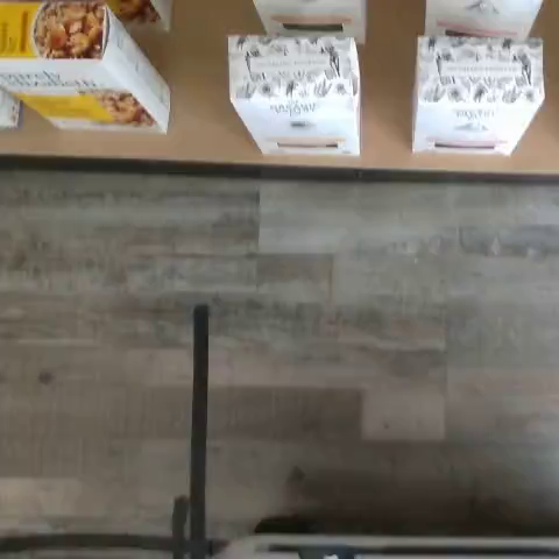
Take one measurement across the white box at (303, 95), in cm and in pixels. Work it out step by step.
Actual size ≈ 12.3 cm
Endpoints: (231, 95), (359, 95)
Apparent size = 359 - 231 = 128 px
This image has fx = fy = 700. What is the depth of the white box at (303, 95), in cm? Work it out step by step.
Distance = focal length · actual size / apparent size = 700 · 12.3 / 128 = 67.3 cm
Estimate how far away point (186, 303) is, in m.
0.91
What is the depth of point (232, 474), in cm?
89.0
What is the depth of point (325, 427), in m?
0.90
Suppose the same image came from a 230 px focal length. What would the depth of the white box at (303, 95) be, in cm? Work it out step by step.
Distance = focal length · actual size / apparent size = 230 · 12.3 / 128 = 22.1 cm
